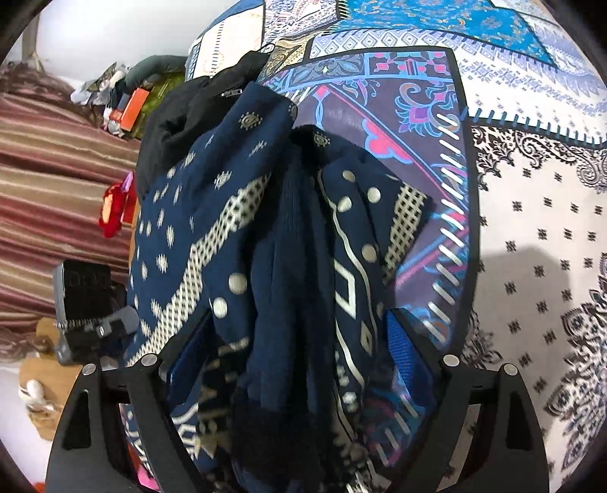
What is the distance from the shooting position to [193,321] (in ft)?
0.29

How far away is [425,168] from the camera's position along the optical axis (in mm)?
107

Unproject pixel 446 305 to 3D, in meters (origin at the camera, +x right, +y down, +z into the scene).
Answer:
(0.070, 0.026, 0.091)

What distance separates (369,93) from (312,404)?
6.88 inches

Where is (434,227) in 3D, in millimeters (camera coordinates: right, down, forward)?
(68, -12, 101)

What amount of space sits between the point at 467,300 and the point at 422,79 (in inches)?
5.45

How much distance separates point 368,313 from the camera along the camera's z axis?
3.45 inches

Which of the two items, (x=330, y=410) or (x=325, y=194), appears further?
(x=325, y=194)

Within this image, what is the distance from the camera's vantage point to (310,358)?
8.2 cm

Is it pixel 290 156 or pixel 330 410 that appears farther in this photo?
pixel 290 156

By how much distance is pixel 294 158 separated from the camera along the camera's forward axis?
104 mm

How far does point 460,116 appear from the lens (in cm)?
9.7

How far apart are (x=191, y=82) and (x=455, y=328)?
47.1 centimetres

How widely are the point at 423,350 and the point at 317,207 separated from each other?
0.07m

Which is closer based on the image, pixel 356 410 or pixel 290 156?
pixel 356 410

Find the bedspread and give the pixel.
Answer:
(539,228)

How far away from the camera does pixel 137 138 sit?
1.29 meters

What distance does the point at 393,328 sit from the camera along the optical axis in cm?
9.1
